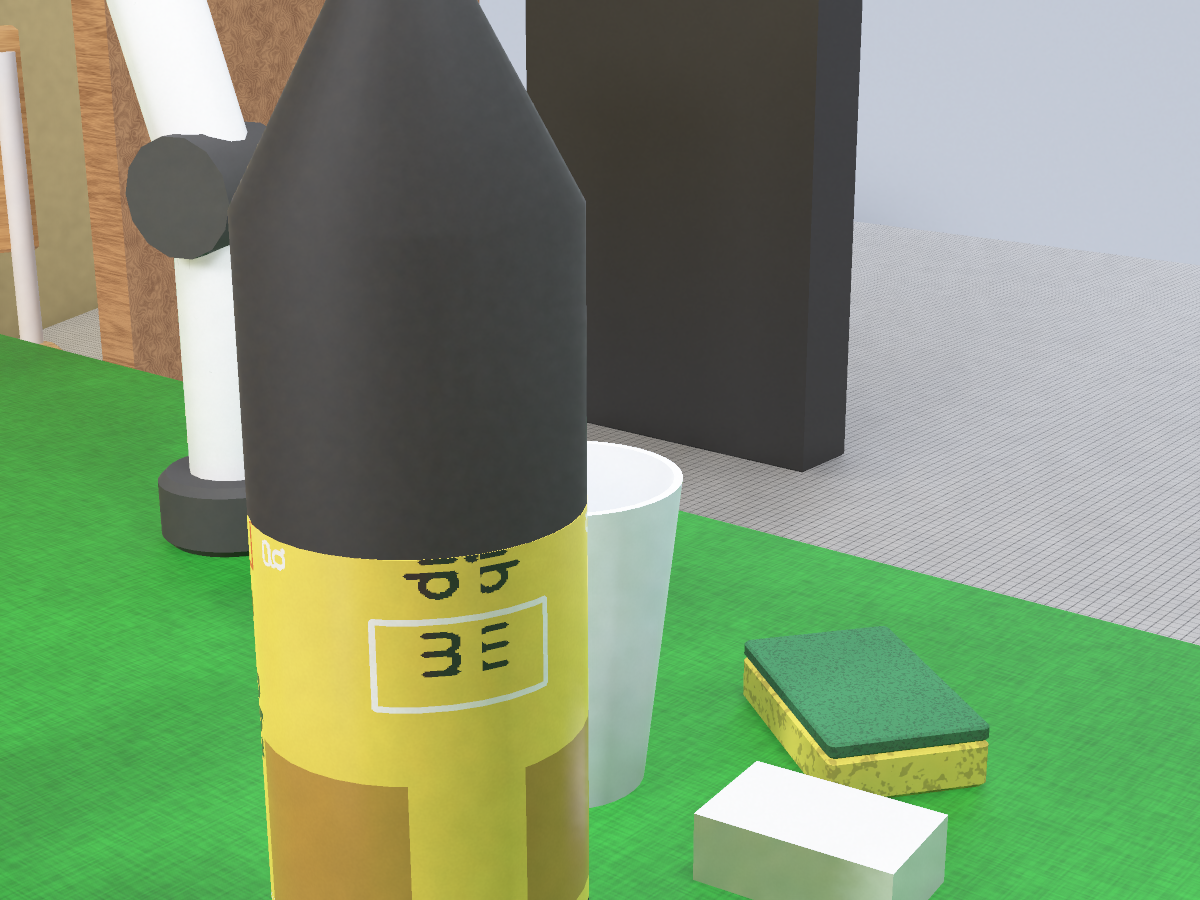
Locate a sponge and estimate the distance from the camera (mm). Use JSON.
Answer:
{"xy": [865, 712], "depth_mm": 638}

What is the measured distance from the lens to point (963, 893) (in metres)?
0.568

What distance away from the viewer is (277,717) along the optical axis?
45.1 cm

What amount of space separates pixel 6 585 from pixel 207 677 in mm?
154

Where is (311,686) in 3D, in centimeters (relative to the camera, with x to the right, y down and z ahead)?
(-7.1, 5.8, 43.8)

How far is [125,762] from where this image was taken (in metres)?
0.655

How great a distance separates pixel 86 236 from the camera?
174.52 inches

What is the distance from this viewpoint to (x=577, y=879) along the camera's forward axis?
478 millimetres

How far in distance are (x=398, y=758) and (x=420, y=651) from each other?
29 mm

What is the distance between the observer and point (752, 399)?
10.631ft

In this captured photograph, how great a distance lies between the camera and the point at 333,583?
425mm

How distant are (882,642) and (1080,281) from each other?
14.094ft

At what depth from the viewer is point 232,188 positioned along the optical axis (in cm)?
80.4

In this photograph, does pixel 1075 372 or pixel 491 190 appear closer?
pixel 491 190

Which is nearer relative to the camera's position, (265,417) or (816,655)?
(265,417)

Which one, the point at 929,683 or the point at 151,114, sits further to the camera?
the point at 151,114

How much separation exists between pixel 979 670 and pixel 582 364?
0.349 m

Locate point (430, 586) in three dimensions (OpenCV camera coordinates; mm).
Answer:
(-40, 33, 423)
